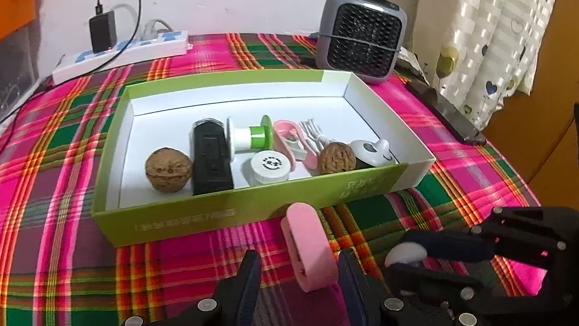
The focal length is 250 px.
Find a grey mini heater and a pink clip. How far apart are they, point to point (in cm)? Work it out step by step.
Grey mini heater: pixel (363, 27), depth ≈ 27.5 cm
Pink clip: pixel (311, 254), depth ≈ 12.5 cm
Offset across the image ≈ 26.3 cm
Depth offset = 27.5 - 12.5 = 15.0 cm
Distance = √(offset across the image² + depth offset²) = √(26.3² + 15.0²) = 30.3 cm
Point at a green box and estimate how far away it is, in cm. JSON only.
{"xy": [179, 214], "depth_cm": 12.2}
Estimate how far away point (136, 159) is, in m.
0.169
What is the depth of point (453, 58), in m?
0.374
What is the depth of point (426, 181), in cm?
21.7
